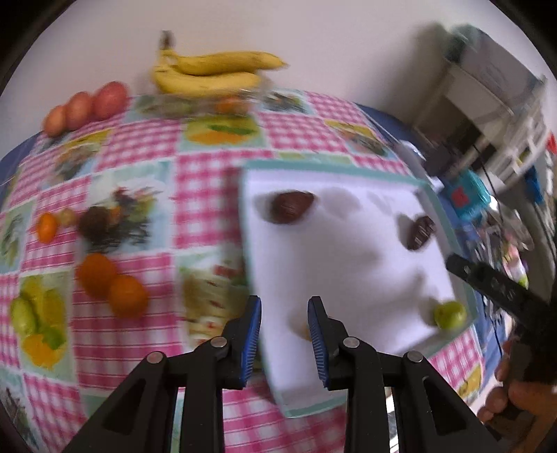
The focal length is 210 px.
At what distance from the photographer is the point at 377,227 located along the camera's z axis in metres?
0.24

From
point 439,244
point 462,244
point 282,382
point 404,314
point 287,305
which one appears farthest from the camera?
point 462,244

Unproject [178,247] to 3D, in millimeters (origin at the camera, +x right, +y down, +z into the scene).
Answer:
(-97, 2, 185)

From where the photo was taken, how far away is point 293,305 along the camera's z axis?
18.2 centimetres

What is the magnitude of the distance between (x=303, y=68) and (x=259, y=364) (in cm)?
53.0

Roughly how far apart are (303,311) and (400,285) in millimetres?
123

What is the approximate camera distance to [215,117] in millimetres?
281

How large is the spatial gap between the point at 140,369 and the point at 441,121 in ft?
2.67

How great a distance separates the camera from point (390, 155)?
1.090 feet

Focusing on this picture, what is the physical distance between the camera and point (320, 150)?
0.28m

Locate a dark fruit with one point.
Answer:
(92, 223)

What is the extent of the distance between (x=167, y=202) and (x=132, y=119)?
0.734ft

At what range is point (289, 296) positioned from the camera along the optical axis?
18.5 centimetres

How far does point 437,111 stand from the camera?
1.390 ft

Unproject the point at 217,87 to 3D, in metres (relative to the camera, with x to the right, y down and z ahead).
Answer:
(-0.090, -0.221, 0.232)

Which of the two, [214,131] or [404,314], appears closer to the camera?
[404,314]

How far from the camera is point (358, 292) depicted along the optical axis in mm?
201
